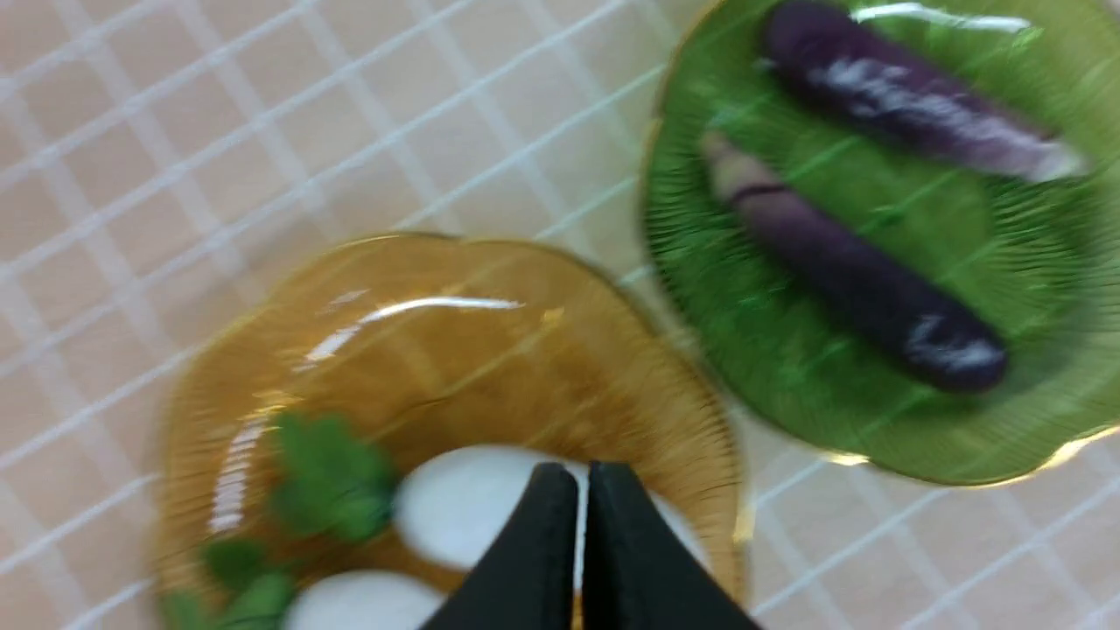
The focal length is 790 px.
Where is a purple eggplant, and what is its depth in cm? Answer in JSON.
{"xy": [850, 71], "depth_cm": 34.5}
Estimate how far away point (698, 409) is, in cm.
33.4
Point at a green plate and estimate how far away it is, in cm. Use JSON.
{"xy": [1012, 241], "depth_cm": 38.7}
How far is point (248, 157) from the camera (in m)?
0.377
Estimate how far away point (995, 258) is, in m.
0.386
